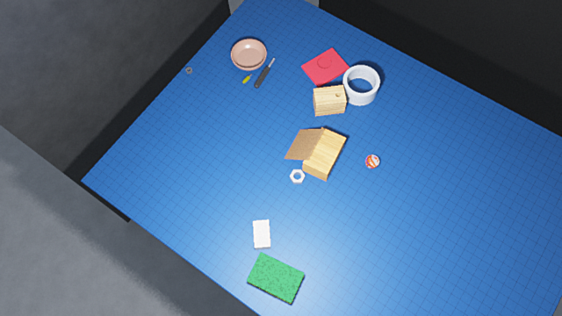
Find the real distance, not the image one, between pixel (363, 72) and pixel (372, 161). 24.4 cm
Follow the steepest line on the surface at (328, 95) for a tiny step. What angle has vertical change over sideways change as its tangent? 0 degrees
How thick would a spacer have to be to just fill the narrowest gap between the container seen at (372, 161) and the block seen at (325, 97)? 13.9 cm
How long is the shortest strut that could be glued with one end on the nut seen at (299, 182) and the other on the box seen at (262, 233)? 11.4 cm
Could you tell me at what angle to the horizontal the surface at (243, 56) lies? 1 degree
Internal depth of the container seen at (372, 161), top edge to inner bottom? 1.2 cm
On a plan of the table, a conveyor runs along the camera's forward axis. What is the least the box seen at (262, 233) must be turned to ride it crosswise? 86 degrees
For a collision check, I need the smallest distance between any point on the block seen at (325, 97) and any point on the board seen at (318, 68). 3.5 cm
